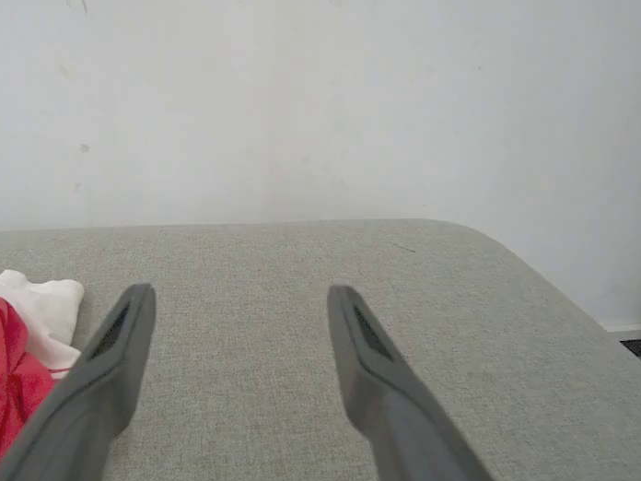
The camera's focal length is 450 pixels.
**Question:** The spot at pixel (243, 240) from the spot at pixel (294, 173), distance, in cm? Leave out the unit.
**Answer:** 18.5

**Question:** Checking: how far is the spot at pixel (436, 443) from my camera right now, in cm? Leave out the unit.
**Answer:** 7.1

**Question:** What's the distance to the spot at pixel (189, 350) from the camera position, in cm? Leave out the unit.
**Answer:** 26.8

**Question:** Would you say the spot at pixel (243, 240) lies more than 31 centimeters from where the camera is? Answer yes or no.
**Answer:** yes

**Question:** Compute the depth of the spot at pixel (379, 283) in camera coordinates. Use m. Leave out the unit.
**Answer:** 0.371

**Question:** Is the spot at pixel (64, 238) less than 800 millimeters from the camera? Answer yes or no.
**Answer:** yes

